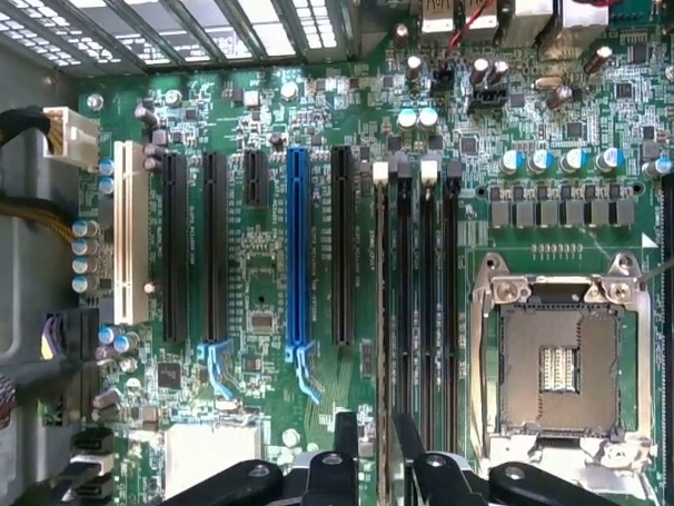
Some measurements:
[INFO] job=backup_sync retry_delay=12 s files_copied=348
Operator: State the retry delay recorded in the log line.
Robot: The retry delay is 12 s.
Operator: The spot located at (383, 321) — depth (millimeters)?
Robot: 198 millimeters
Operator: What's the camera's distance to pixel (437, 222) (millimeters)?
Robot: 199 millimeters
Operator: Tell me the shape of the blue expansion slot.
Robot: The blue expansion slot is a long, narrow rectangle.
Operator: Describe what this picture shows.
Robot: A black gripper reaches in from the bottom edge over a green circuit board with expansion slots, memory slots and a metal-framed processor socket, inside a metal case.
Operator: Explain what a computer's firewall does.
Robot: A firewall monitors network traffic and blocks connections that its rules don't allow.
